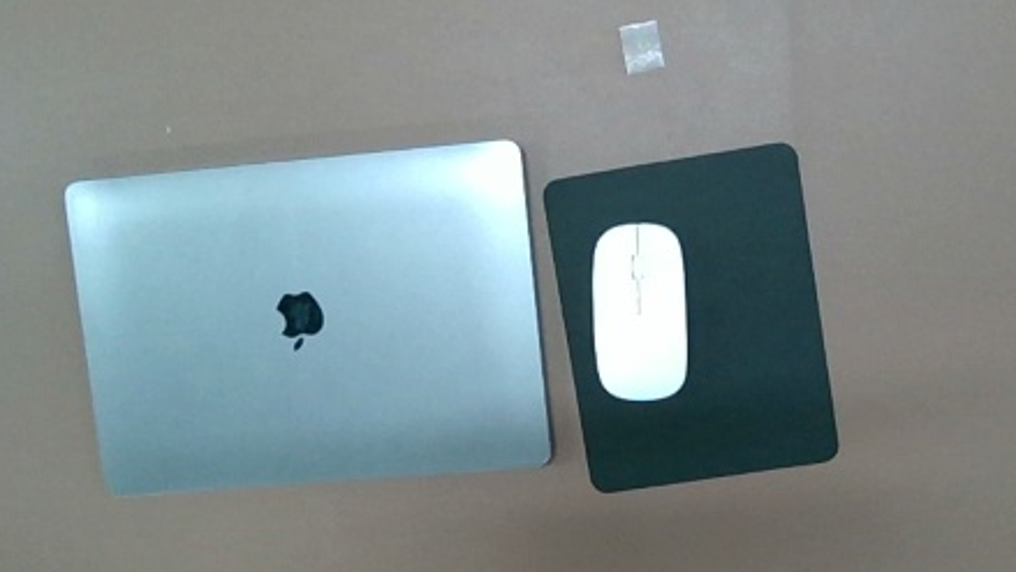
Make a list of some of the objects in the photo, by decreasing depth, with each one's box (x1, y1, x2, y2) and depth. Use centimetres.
- black mouse pad: [544, 144, 838, 491], 57.7 cm
- silver laptop: [65, 141, 551, 493], 57.7 cm
- white computer mouse: [592, 222, 687, 401], 56.6 cm

